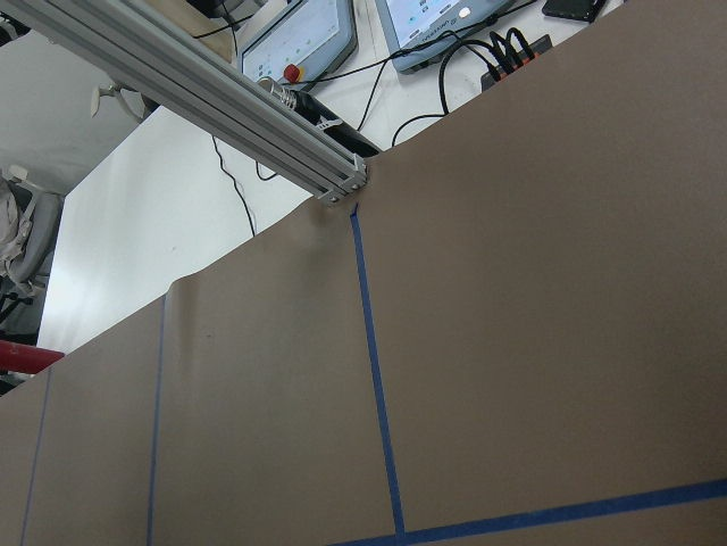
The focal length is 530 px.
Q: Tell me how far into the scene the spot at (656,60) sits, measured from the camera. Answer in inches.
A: Maybe 17.3 inches.
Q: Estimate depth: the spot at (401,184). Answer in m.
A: Approximately 0.583 meters.
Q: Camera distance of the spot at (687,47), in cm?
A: About 42.5 centimeters from the camera.
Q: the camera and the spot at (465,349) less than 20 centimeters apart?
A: nope
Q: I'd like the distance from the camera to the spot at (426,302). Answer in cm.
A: 51.4 centimeters from the camera.
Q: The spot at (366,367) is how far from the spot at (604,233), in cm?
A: They're about 25.8 centimeters apart.
